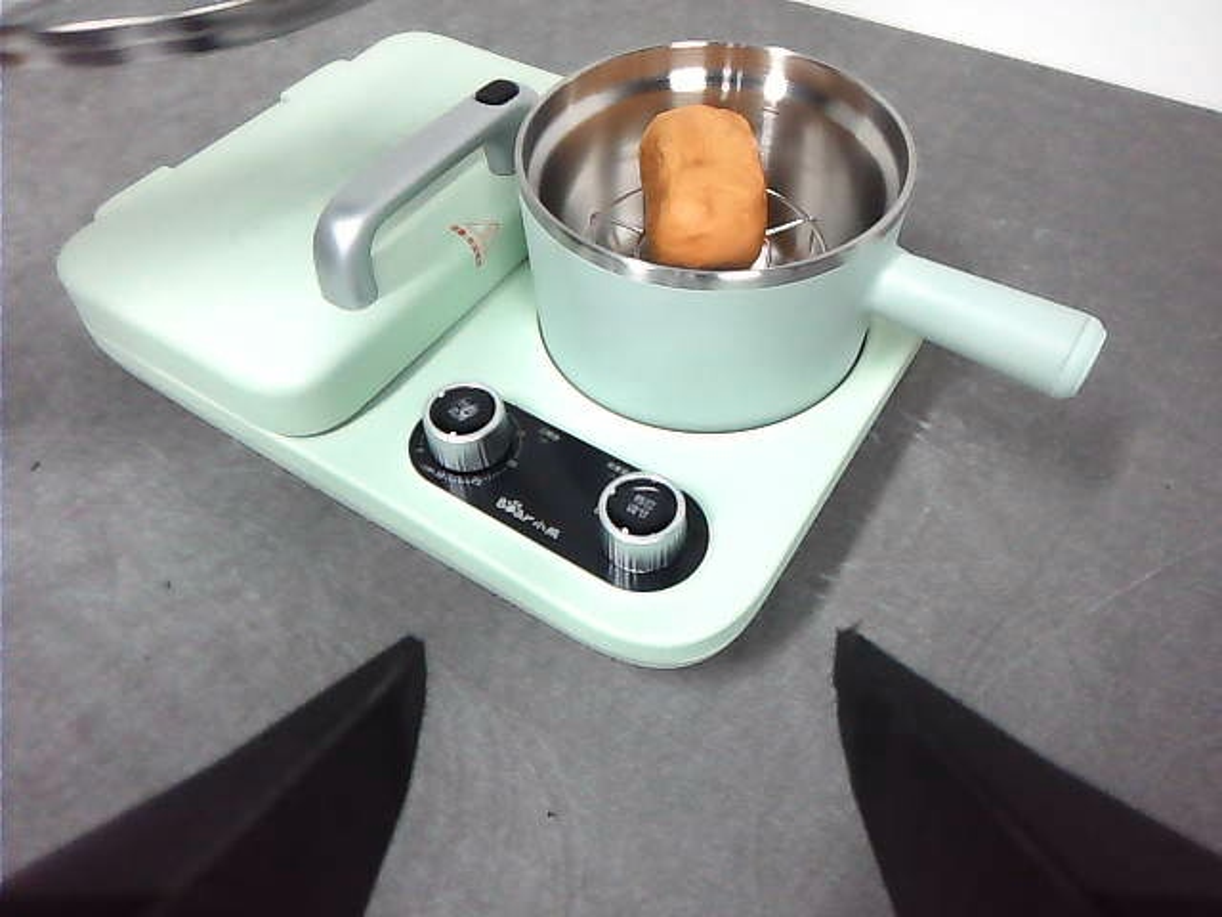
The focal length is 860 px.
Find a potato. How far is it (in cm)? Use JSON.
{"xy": [705, 186], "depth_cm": 33.4}
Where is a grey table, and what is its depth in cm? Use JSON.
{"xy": [1070, 633], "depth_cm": 36.4}
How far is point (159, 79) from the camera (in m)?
0.651
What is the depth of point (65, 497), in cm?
41.6
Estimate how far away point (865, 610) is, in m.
0.372
